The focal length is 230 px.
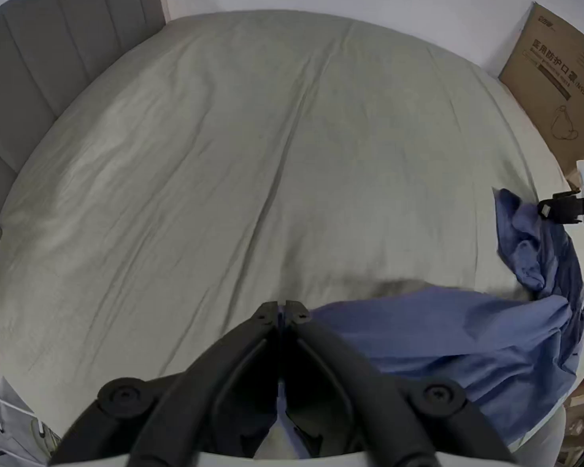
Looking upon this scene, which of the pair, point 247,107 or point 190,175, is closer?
point 190,175

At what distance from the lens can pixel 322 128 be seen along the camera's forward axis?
264mm

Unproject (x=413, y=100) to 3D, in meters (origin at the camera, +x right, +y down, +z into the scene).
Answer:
(0.222, -0.232, 0.319)

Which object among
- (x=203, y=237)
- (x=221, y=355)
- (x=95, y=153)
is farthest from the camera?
(x=95, y=153)

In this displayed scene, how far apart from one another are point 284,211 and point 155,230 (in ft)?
0.43

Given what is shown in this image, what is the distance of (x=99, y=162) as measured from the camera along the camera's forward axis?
22.6 centimetres

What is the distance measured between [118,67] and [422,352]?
79.5cm

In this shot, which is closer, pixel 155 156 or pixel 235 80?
pixel 155 156

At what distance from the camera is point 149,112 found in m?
0.27

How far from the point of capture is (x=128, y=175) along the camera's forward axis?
220 mm

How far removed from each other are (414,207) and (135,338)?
31.0cm

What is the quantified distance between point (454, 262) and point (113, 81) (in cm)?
69.2

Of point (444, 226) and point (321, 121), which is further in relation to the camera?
point (321, 121)

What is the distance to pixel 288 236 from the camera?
0.677 ft

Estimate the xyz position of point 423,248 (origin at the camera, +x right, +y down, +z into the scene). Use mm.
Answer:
(136, 18, 211)

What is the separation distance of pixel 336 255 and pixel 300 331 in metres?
0.12

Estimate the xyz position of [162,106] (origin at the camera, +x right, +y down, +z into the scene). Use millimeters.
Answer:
(-200, -193, 272)

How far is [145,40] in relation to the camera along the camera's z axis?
0.43 metres

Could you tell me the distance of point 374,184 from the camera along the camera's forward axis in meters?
0.24

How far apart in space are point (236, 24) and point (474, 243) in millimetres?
753

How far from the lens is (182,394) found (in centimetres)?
4.8

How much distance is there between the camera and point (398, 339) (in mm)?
180

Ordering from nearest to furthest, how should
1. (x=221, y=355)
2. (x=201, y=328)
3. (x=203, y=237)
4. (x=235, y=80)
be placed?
(x=221, y=355) < (x=201, y=328) < (x=203, y=237) < (x=235, y=80)
